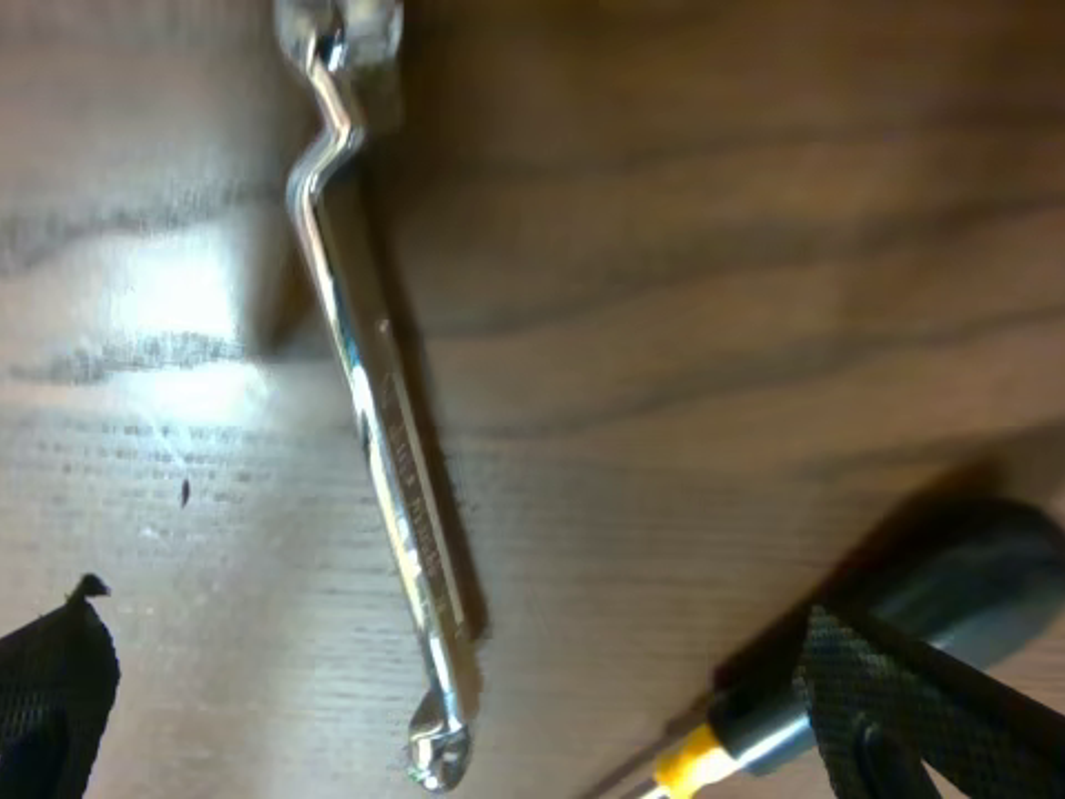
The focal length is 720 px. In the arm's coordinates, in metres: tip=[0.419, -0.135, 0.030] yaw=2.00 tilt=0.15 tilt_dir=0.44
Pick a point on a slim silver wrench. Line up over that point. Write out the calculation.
Slim silver wrench: pixel (393, 469)
Where the gripper would land: (450, 466)
Offset right in the picture: about -0.009 m
Offset up in the picture: about 0.004 m
Picture right, in the arm's axes = (cos(yaw), sin(yaw)) = (cos(2.00), sin(2.00)) = (-0.416, 0.909)
Picture up, in the arm's axes = (-sin(yaw), cos(yaw)) = (-0.909, -0.416)
Move = offset right * picture right + offset up * picture up = -0.009 * (-0.416, 0.909) + 0.004 * (-0.909, -0.416) = (0.000, -0.010) m
Goal = tip + move = (0.419, -0.135) + (0.000, -0.010) = (0.419, -0.145) m
Distance to move = sqrt(0.000^2 + (-0.010)^2) = 0.010 m
Lined up already (within 0.02 m)? 0.010 < 0.02, so yes
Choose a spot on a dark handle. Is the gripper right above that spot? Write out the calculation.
Dark handle: pixel (957, 582)
Where the gripper would land: (450, 466)
Offset right in the picture: about 0.088 m
Offset up in the picture: about -0.013 m
Picture right, in the arm's axes = (cos(yaw), sin(yaw)) = (cos(2.00), sin(2.00)) = (-0.416, 0.909)
Picture up, in the arm's axes = (-sin(yaw), cos(yaw)) = (-0.909, -0.416)
Move = offset right * picture right + offset up * picture up = 0.088 * (-0.416, 0.909) + (-0.013) * (-0.909, -0.416) = (-0.025, 0.085) m
Goal = tip + move = (0.419, -0.135) + (-0.025, 0.085) = (0.394, -0.050) m
Distance to move = sqrt((-0.025)^2 + 0.085^2) = 0.089 m
Lined up (within 0.02 m)? 0.089 >= 0.02, so no
